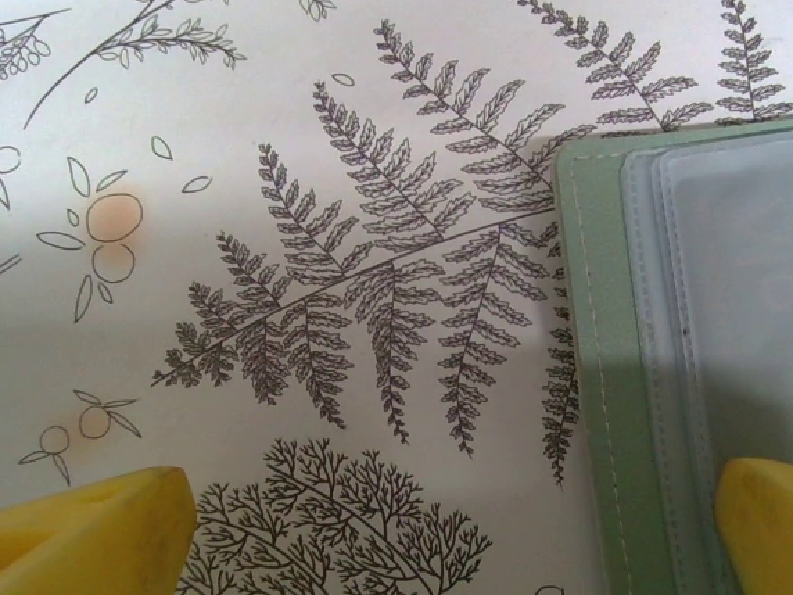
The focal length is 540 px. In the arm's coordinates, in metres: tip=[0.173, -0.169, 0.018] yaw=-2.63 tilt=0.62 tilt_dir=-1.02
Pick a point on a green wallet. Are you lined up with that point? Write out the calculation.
Green wallet: at (660, 445)
Going straight down, the gripper lands at: (460, 478)
Offset right in the image ≈ 0.037 m
Offset up in the image ≈ 0.006 m
Image right, in the arm's axes = (cos(yaw), sin(yaw)) = (cos(-2.63), sin(-2.63)) = (-0.872, -0.490)
Image up, in the arm's axes = (-sin(yaw), cos(yaw)) = (0.490, -0.872)
Move = offset right × image right + offset up × image up = 0.037 × (-0.872, -0.490) + 0.006 × (0.490, -0.872) = (-0.029, -0.023) m
Goal = tip + move = (0.173, -0.169) + (-0.029, -0.023) = (0.144, -0.192) m
Length of the move = √((-0.029)² + (-0.023)²) = 0.037 m
Lined up (within 0.02 m)? 0.037 ≥ 0.02, so no
